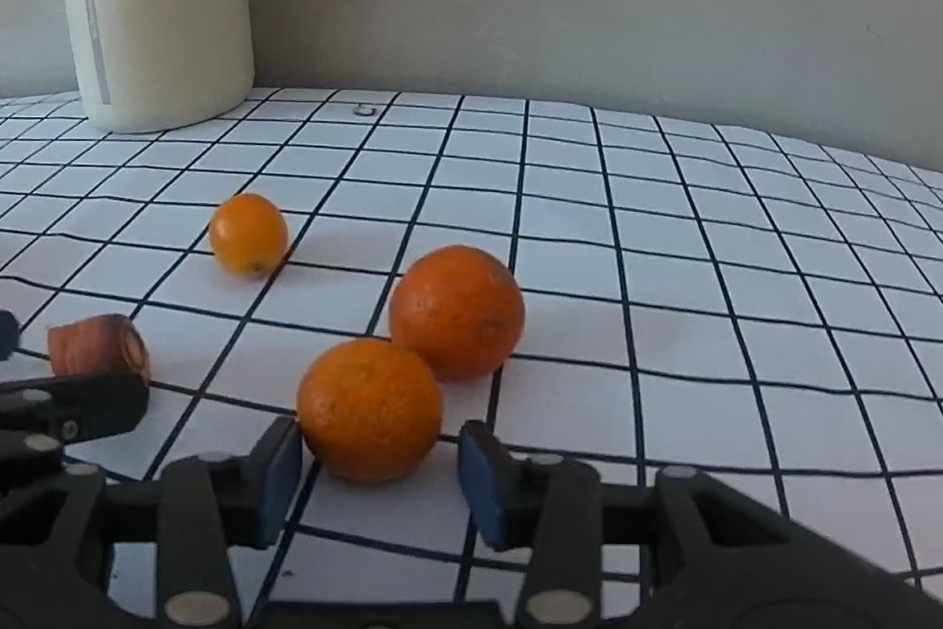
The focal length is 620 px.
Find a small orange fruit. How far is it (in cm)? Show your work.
Position in the image: (246, 231)
Endpoints: (248, 193), (248, 276)
Size in pixels = 276 - 193 = 83 px
True size ≈ 3.4 cm
Distance from the camera = focal length * true size / size in pixels = 620 * 3.4 / 83 = 25.4 cm
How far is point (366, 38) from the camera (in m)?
0.440
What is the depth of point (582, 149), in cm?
35.3
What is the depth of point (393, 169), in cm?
33.2
